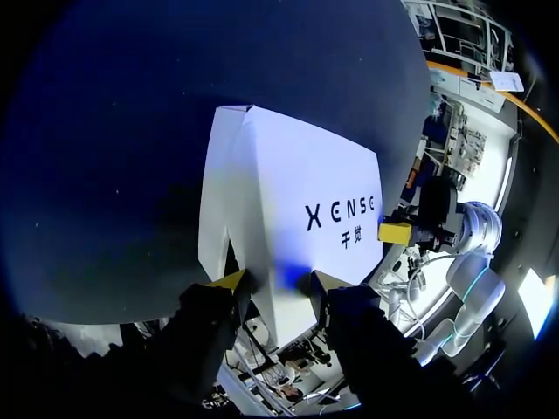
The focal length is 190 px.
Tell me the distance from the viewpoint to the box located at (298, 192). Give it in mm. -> Around 101 mm
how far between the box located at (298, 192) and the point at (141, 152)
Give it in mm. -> Around 111 mm
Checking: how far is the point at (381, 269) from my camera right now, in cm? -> Around 129.5 cm
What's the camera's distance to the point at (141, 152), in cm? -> Around 9.8 cm
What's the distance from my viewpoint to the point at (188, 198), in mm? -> Around 138 mm
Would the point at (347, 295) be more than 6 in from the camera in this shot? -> No
